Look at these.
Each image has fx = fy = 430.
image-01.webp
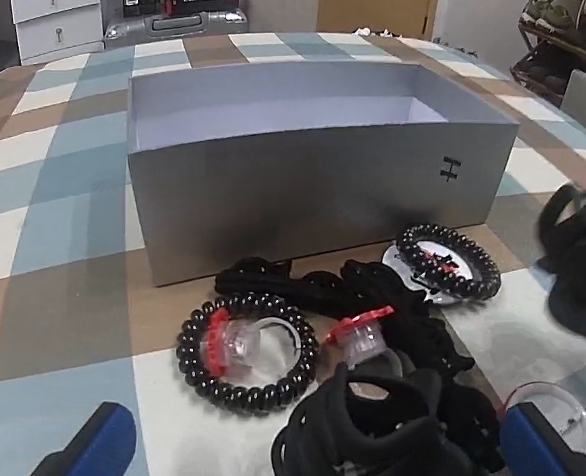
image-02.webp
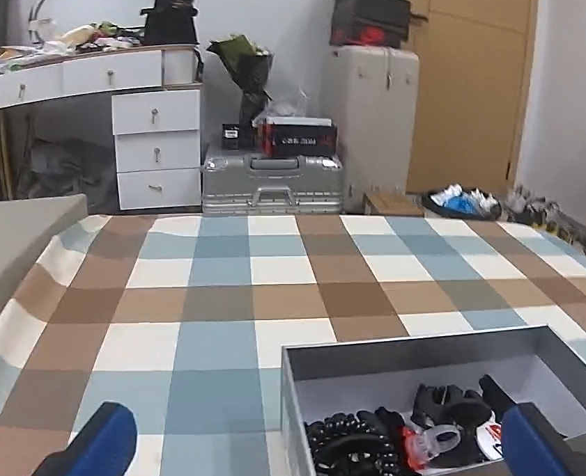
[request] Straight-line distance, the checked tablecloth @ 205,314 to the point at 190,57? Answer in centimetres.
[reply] 142.0 cm
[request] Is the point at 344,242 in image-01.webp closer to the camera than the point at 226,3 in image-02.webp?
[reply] Yes
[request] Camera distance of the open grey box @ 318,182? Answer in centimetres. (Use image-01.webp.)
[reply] 17.5 cm
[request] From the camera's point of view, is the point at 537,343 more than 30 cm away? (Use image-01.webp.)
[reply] No
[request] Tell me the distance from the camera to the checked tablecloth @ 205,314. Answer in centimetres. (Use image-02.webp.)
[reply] 36.8 cm
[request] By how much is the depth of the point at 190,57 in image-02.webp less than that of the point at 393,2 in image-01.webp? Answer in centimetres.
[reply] 57.2 cm
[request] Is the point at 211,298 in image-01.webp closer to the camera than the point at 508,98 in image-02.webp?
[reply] Yes
